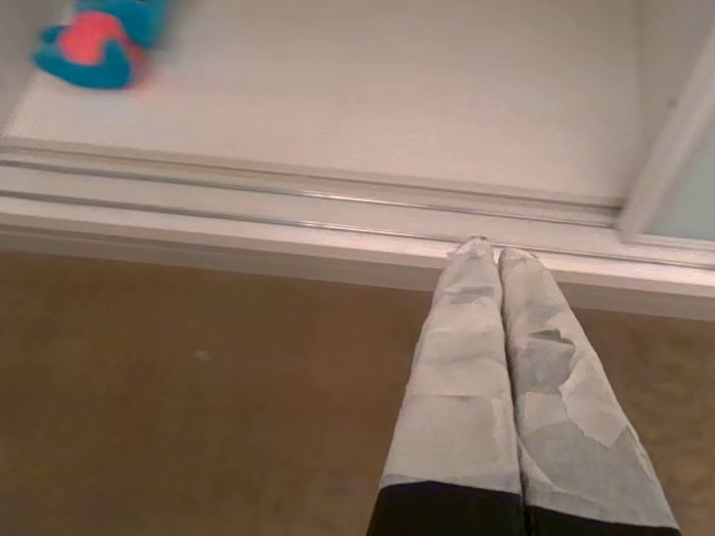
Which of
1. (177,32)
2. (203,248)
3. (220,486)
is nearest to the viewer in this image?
(220,486)

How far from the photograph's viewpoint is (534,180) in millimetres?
756

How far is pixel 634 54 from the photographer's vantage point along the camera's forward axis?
2.752 feet

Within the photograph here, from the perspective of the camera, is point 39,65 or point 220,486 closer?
point 220,486

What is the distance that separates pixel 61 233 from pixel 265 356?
0.273 m

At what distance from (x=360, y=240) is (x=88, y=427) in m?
0.350

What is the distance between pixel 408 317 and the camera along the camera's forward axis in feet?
2.511

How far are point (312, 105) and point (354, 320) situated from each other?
0.876 feet

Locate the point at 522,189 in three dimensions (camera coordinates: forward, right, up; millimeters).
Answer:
(753, 191, 90)

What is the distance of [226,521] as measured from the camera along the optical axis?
26.43 inches

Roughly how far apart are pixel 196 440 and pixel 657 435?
1.627 feet

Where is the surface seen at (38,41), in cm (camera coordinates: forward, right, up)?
(85.9, -38.2, 27.3)

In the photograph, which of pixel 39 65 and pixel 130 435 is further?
pixel 39 65

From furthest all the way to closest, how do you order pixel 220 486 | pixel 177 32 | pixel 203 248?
pixel 177 32, pixel 203 248, pixel 220 486

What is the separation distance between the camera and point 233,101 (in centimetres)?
82.8

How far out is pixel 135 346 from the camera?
0.769 meters

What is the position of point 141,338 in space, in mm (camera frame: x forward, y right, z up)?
(773, -240, -80)

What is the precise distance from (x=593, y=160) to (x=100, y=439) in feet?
2.071

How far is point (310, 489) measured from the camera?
2.233ft

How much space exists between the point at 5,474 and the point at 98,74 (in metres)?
0.450

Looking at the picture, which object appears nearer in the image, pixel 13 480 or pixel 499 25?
pixel 13 480

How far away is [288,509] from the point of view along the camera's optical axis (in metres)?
0.673

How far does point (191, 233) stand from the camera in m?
0.762
